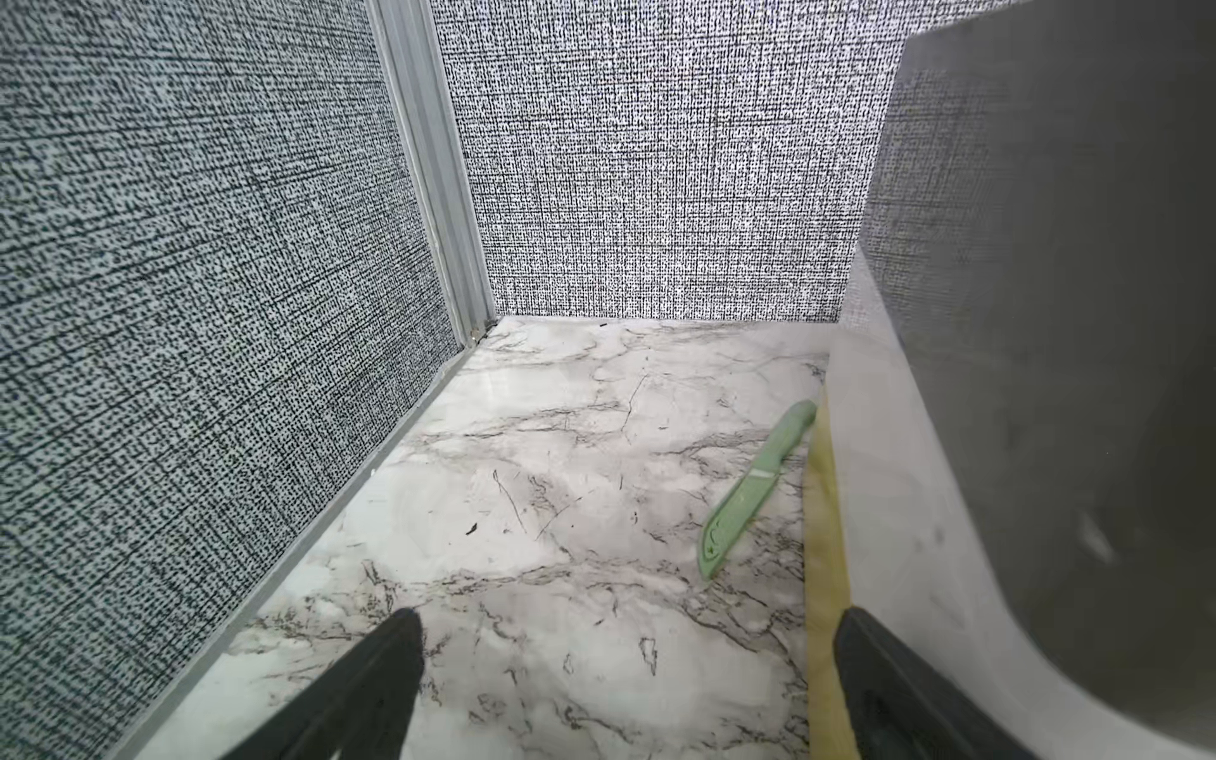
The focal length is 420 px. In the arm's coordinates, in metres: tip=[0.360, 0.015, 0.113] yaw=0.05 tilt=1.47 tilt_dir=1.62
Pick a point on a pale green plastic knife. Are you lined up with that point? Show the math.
Pale green plastic knife: pixel (728, 520)
Spot straight below the gripper: below the picture
Error right in the picture ≈ 0.062 m
Error up in the picture ≈ 0.115 m
Picture right, in the arm's axes = (cos(yaw), sin(yaw)) = (cos(0.05), sin(0.05)) = (0.999, 0.050)
Picture up, in the arm's axes = (-sin(yaw), cos(yaw)) = (-0.050, 0.999)
Move = error right × picture right + error up × picture up = 0.062 × (0.999, 0.050) + 0.115 × (-0.050, 0.999) = (0.056, 0.118) m
Target = tip + move = (0.360, 0.015) + (0.056, 0.118) = (0.416, 0.133) m
Distance to move = √(0.056² + 0.118²) = 0.131 m
Lined up (within 0.02 m)? 0.131 ≥ 0.02, so no
